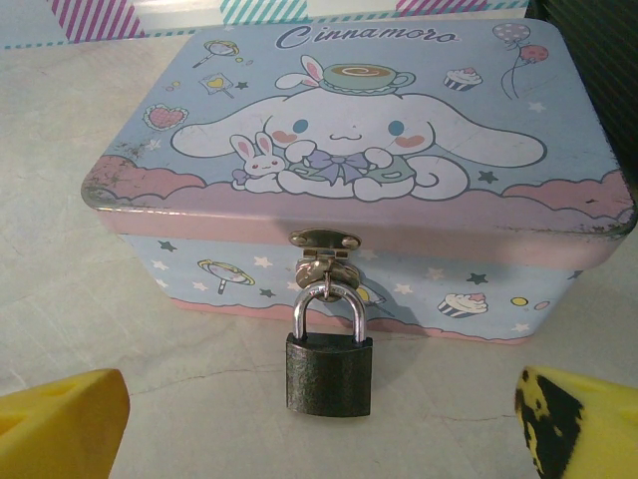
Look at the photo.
Which is the closer of the two, point (103,66) or the tin at (200,254)? Answer: The tin at (200,254).
Which is closer: the padlock, point (318,61)? Answer: The padlock.
How far from the camera would you say point (407,284) is? Answer: About 138 mm.
Given point (419,402) and point (422,233), return the one farther from the camera. Answer: Point (419,402).
